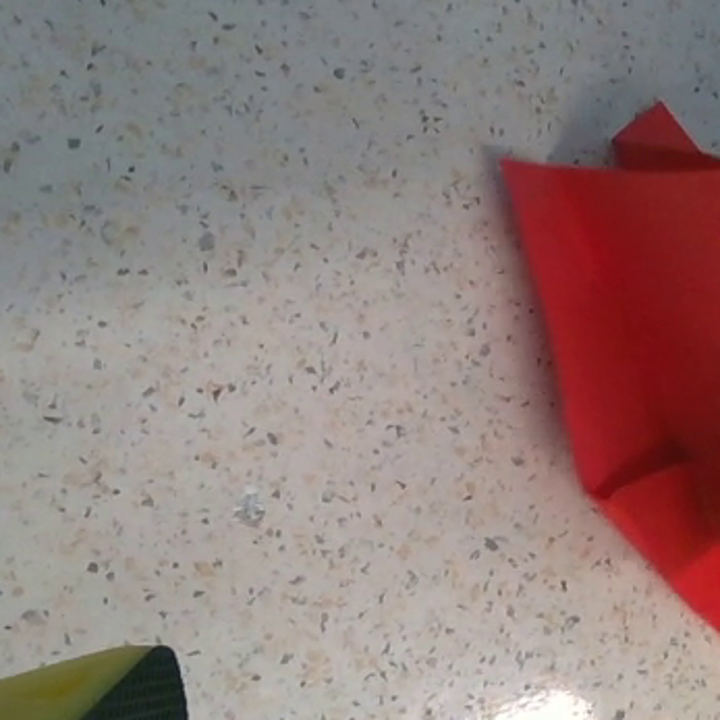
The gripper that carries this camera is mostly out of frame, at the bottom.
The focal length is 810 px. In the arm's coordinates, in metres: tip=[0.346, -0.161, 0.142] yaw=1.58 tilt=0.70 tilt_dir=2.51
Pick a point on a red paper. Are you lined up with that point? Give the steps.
Red paper: at (698, 341)
Going straight down, the gripper lands at: (234, 556)
Error right in the image: about 0.138 m
Error up in the image: about 0.062 m
Image right, in the arm's axes = (cos(yaw), sin(yaw)) = (cos(1.58), sin(1.58)) = (-0.009, 1.000)
Image up, in the arm's axes = (-sin(yaw), cos(yaw)) = (-1.000, -0.009)
Move = error right * image right + error up * image up = 0.138 * (-0.009, 1.000) + 0.062 * (-1.000, -0.009) = (-0.063, 0.137) m
Target = tip + move = (0.346, -0.161) + (-0.063, 0.137) = (0.283, -0.024) m
Length of the move = sqrt((-0.063)^2 + 0.137^2) = 0.151 m
Lined up (within 0.02 m)? 0.151 >= 0.02, so no
